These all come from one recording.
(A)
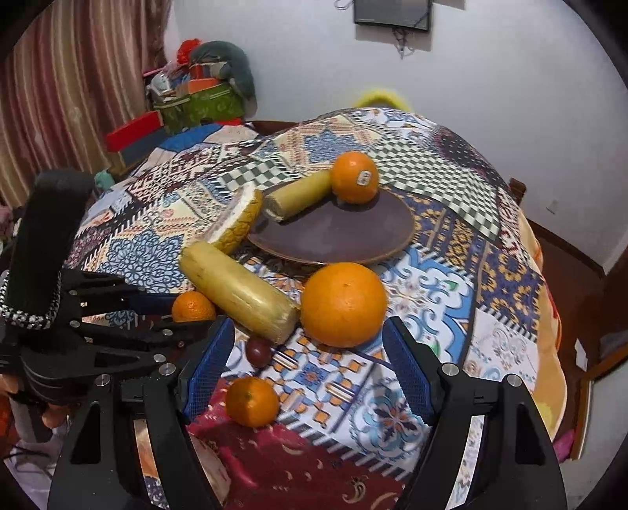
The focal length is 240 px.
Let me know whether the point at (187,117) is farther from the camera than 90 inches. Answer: Nope.
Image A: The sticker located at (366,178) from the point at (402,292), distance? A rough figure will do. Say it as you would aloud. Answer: Six inches.
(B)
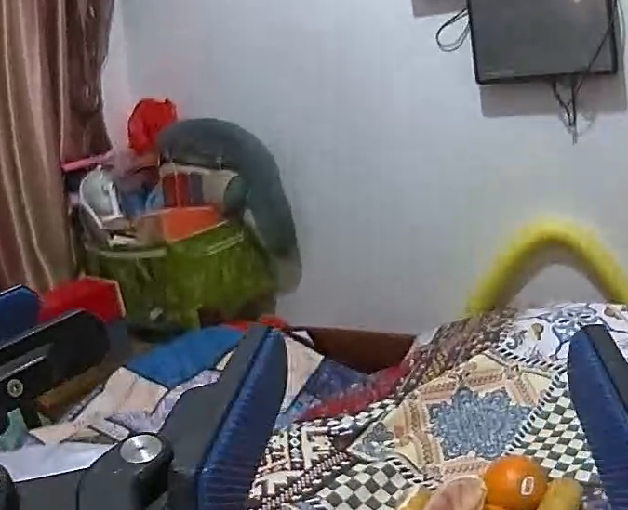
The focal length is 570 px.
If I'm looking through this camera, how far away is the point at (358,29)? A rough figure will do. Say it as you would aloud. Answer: Sixty-seven inches.
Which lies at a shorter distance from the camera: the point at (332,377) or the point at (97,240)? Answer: The point at (332,377).
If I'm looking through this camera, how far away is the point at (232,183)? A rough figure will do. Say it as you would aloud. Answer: Seventy-five inches.
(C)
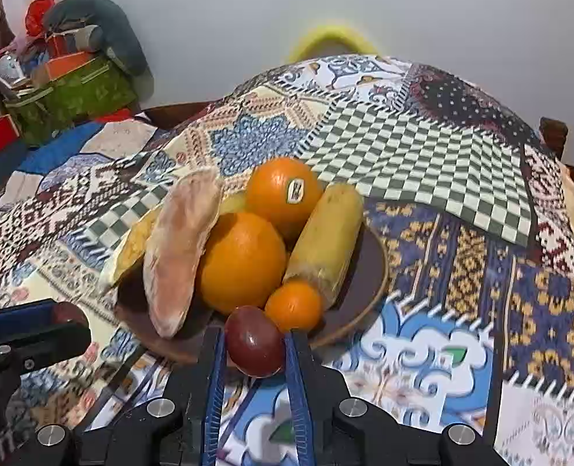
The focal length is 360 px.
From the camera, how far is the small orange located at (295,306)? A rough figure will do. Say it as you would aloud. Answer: Seven inches.
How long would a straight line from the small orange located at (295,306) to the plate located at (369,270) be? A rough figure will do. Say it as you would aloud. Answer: Three inches.
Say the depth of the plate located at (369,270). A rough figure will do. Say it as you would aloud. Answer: Nine inches.
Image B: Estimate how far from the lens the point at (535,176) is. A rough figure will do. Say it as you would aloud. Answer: Sixty inches.
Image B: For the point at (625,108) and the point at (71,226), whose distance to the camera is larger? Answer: The point at (71,226).
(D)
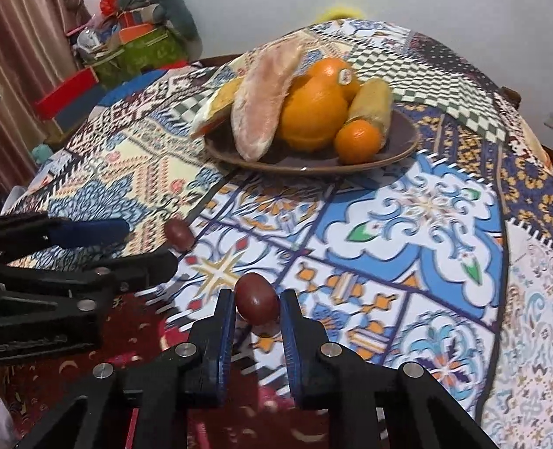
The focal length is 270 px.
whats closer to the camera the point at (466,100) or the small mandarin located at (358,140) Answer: The small mandarin located at (358,140).
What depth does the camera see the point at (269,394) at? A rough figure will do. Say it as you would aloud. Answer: Four inches.
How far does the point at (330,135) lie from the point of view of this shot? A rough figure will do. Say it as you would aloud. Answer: Eight inches.
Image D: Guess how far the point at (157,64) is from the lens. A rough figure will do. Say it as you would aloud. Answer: Fifty inches.
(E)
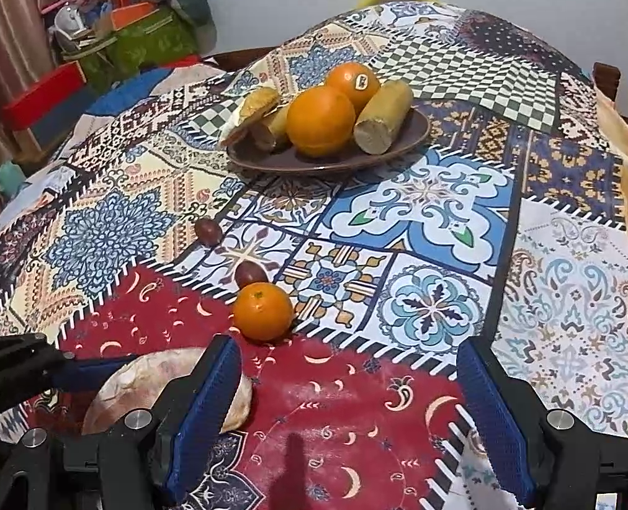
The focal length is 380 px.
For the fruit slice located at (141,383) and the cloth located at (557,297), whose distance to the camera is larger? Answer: The cloth.
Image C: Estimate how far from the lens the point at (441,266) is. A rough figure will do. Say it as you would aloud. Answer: Ten inches.
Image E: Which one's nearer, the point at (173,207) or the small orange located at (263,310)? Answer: The small orange located at (263,310).
